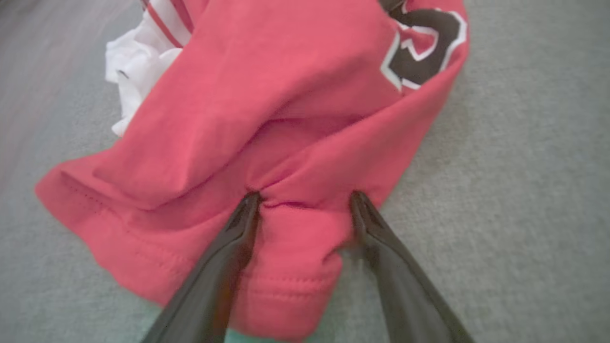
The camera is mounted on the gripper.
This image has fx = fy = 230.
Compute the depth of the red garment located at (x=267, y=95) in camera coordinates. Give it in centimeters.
7.8
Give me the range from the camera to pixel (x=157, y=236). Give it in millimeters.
94
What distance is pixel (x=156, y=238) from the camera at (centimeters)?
9.4
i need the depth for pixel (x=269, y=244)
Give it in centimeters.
8.8
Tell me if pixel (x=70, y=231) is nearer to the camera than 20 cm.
yes
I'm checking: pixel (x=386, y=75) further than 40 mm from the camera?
yes
